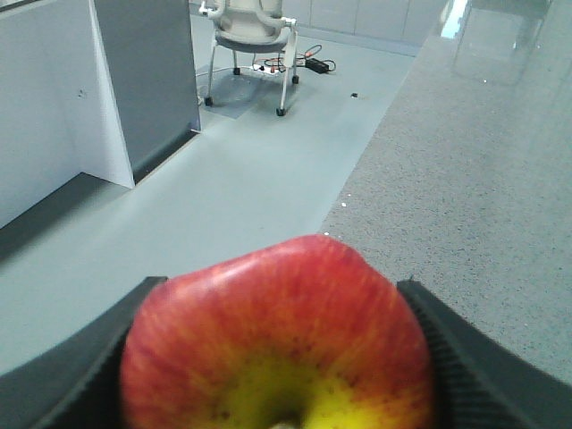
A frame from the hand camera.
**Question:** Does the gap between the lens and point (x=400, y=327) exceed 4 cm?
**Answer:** Yes

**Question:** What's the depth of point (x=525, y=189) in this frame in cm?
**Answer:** It's about 85.8 cm away.

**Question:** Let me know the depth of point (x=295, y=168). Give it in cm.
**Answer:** It's 233.5 cm away.

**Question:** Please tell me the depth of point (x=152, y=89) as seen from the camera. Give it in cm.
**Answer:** Around 209.9 cm.

